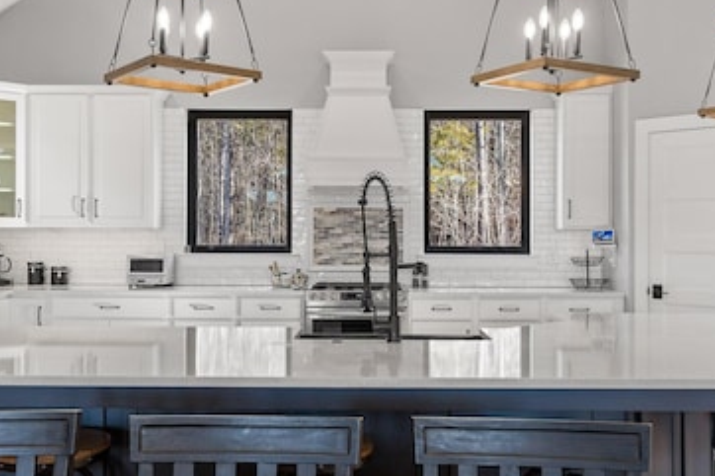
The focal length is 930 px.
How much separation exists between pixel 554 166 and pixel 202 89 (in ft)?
13.1

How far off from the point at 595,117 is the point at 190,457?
5426mm

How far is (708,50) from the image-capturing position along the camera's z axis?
620 centimetres

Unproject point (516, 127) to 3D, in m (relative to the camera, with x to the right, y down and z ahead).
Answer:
(1.21, -0.84, 7.09)

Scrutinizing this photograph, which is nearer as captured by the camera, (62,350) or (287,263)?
(62,350)

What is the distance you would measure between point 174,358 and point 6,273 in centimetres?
444

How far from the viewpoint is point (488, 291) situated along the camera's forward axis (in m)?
6.49

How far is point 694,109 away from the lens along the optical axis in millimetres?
6202

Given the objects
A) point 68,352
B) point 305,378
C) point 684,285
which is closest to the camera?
point 305,378

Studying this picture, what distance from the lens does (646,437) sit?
1736 millimetres

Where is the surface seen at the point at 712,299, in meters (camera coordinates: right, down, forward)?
(2.31, 0.40, 6.04)

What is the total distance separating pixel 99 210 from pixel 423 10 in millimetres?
2826

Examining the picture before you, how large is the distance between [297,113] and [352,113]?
57 cm

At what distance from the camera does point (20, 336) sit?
373 centimetres

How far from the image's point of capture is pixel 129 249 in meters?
7.13

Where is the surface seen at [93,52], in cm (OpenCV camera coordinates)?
(-200, -141, 713)

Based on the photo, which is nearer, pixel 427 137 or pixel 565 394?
pixel 565 394

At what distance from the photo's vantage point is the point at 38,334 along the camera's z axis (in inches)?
150

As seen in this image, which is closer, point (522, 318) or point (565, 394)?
point (565, 394)

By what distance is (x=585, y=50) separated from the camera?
6.99 metres

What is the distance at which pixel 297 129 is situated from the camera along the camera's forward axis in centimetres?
705

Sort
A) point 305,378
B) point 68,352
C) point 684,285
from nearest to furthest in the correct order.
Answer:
point 305,378 → point 68,352 → point 684,285

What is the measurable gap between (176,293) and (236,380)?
3.88 meters
